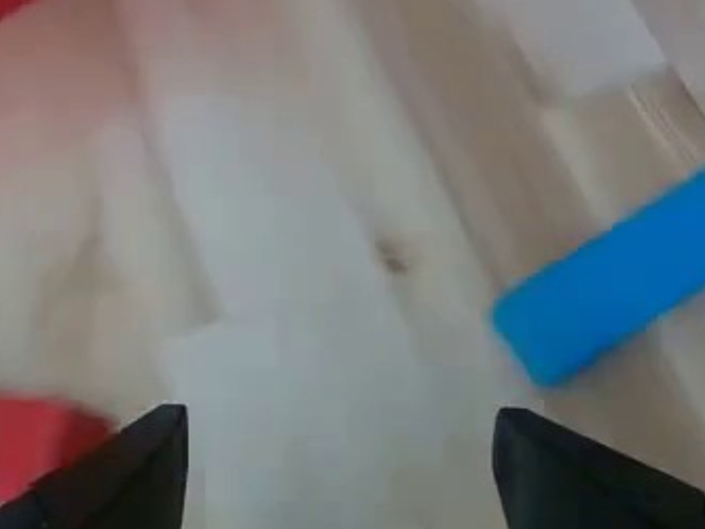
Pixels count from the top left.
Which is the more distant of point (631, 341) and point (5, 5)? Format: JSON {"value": "point (5, 5)"}
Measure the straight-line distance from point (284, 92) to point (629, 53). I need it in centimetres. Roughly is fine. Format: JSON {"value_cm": 11}
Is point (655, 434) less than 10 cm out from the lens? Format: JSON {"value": false}
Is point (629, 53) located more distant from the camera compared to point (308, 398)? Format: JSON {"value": true}
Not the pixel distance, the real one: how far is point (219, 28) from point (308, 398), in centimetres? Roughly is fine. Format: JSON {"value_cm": 13}
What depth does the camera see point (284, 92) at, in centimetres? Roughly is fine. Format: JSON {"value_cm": 22}
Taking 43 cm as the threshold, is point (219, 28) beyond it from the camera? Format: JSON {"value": false}
